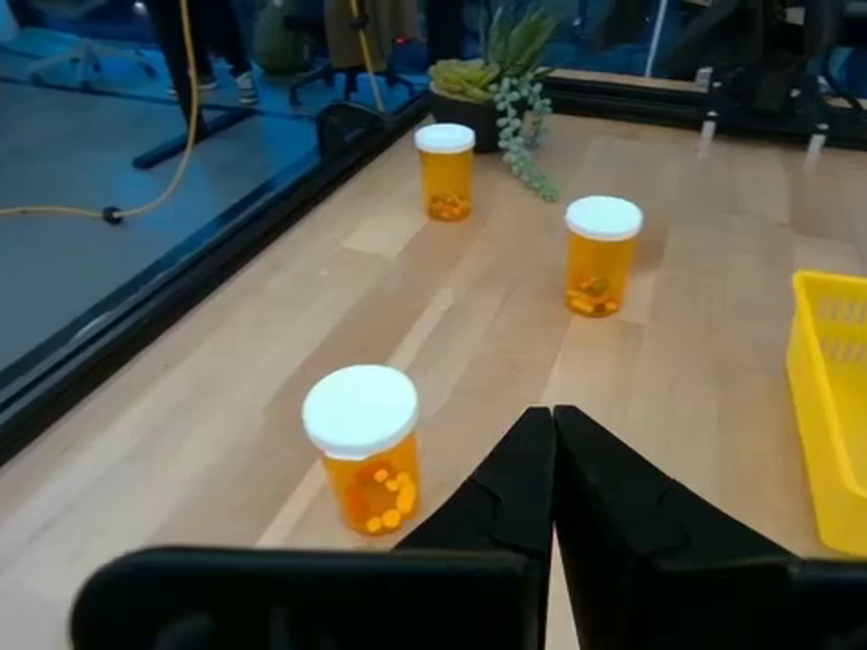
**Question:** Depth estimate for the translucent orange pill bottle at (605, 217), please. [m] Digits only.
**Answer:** 0.359

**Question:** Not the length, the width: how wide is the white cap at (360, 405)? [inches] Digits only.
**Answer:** 1.9

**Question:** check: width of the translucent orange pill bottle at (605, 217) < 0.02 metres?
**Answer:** no

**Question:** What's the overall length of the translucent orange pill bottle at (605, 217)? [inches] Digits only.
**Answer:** 3.0

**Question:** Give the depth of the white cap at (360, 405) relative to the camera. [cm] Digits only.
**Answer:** 24.2

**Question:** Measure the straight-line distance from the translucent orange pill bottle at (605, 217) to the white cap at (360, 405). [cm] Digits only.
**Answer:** 20.0

